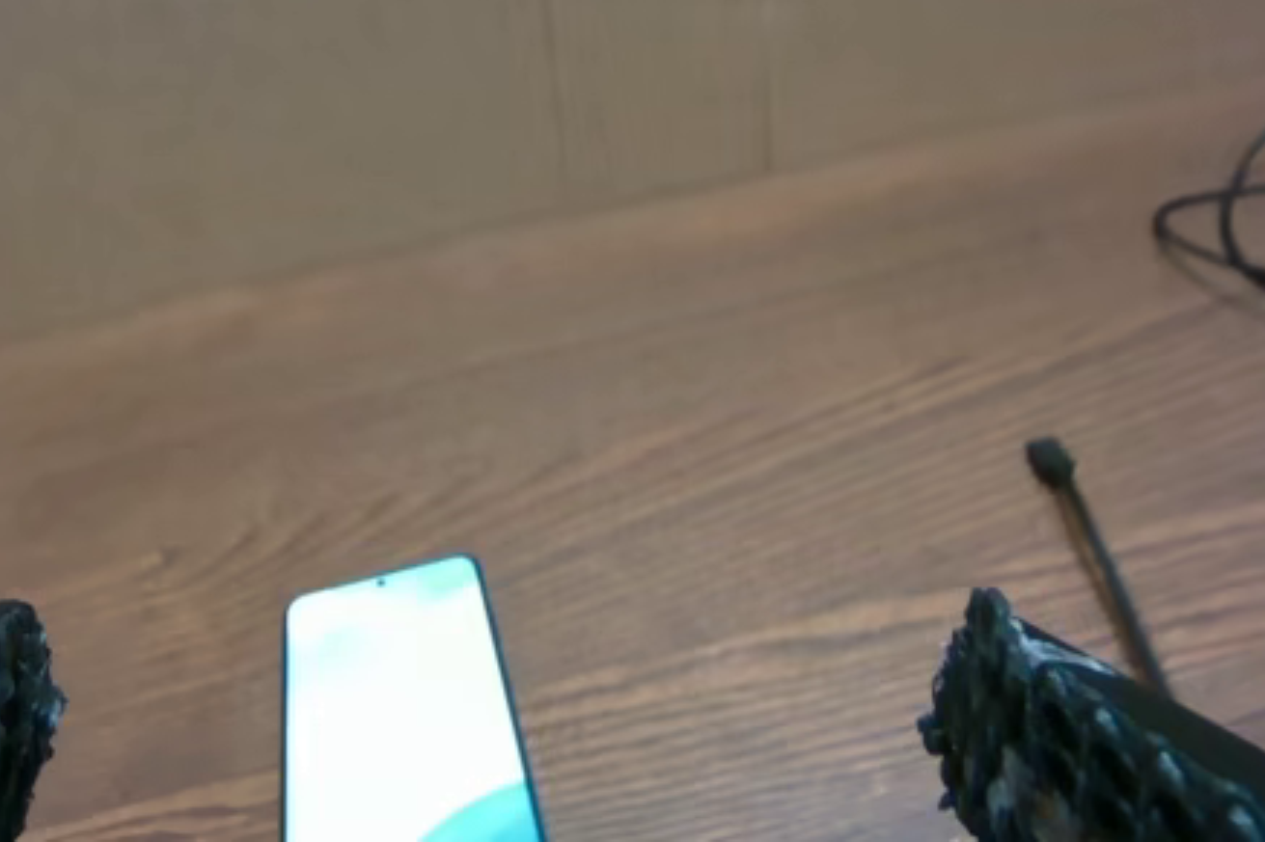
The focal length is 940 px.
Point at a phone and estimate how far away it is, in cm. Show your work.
Position in the image: (403, 739)
Edge pixels: (285, 698), (510, 698)
Size in pixels = 510 - 285 = 225 px
Actual size ≈ 7.7 cm
Distance from the camera = focal length · actual size / size in pixels = 940 · 7.7 / 225 = 32.2 cm
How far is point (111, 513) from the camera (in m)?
0.431
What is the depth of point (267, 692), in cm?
32.9
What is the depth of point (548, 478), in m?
0.409
